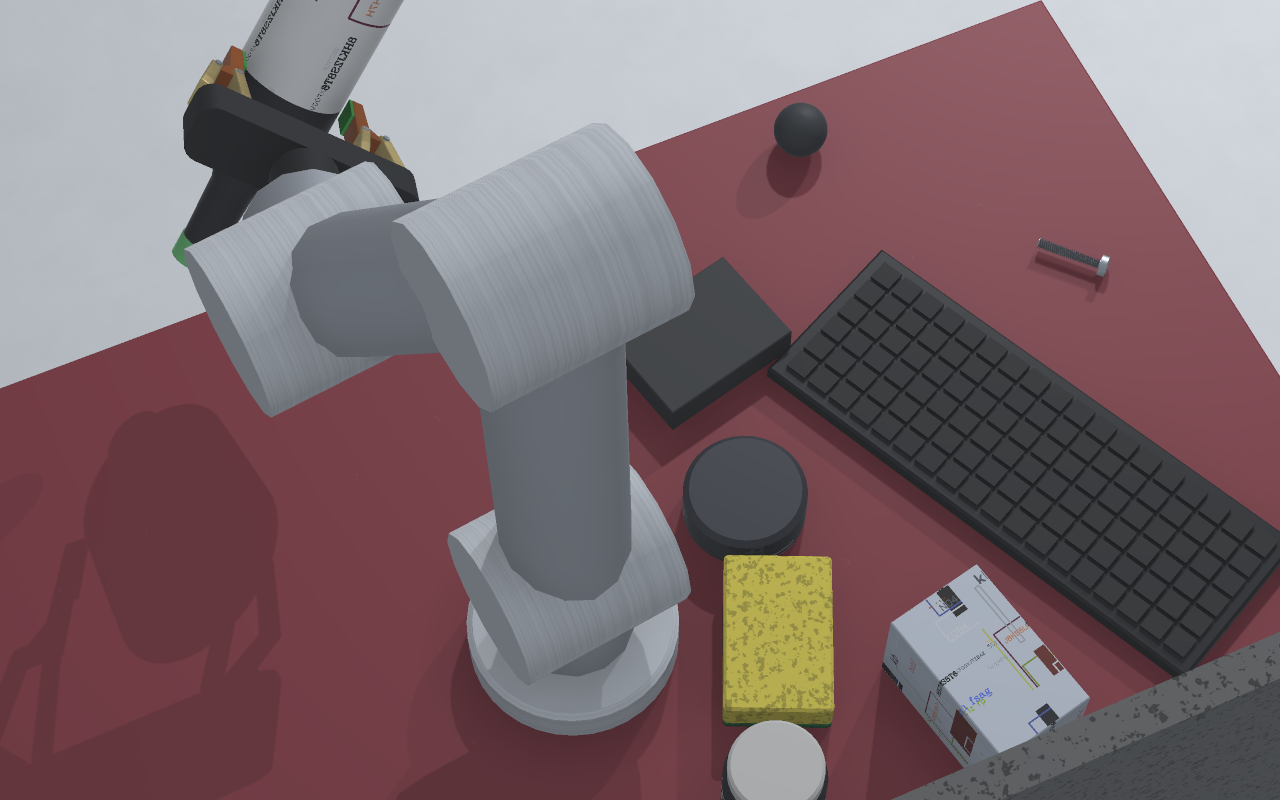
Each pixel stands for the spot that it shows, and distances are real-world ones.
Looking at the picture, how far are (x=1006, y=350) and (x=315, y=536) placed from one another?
1.642ft

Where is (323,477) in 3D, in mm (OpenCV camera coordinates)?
(-220, 54, 1779)

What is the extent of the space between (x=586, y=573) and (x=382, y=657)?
241 mm

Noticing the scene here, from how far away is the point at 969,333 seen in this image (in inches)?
71.22

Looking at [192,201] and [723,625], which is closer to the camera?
[723,625]

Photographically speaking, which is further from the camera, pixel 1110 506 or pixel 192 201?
pixel 192 201

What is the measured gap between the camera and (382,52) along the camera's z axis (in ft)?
9.67

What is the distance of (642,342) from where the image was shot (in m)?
1.80

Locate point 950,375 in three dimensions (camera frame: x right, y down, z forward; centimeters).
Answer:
(21.8, -1.7, 179.6)

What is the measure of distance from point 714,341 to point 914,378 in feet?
0.47

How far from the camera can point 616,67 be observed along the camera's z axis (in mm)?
2934

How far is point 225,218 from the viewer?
173.1cm

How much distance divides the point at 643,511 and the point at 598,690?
15.4 centimetres

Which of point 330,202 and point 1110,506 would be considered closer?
point 330,202

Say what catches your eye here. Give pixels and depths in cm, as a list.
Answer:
- box (979, 670): 162.6 cm
- bolt (1076, 256): 184.6 cm

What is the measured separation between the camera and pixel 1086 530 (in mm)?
1737

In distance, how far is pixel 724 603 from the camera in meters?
1.70

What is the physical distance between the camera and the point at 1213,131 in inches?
113.70
